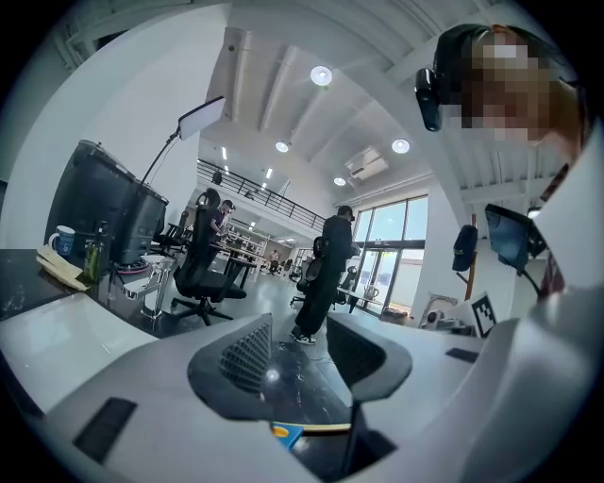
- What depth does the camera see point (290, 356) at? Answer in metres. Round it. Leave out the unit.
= 0.4
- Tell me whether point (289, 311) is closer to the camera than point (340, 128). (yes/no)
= Yes.
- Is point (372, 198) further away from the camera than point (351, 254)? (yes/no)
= Yes.
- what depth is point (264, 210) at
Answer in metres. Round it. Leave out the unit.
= 5.9
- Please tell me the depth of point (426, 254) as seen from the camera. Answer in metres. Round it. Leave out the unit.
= 3.1
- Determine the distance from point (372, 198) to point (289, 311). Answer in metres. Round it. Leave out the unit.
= 5.5
